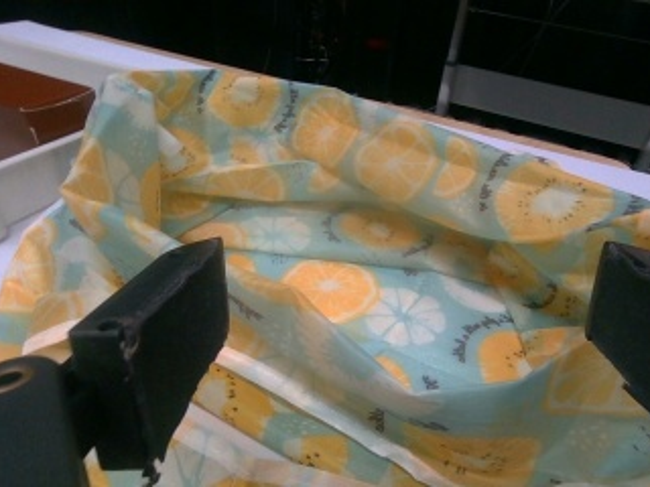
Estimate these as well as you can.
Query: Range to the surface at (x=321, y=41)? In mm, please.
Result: About 1825 millimeters
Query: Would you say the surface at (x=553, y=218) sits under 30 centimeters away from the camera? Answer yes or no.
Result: Yes
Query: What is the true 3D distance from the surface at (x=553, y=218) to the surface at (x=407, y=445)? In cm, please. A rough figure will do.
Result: About 11 centimeters
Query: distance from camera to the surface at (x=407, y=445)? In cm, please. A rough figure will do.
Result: About 15 centimeters
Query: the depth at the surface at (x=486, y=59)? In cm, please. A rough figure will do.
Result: About 168 centimeters
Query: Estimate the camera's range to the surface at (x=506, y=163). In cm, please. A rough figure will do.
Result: About 20 centimeters
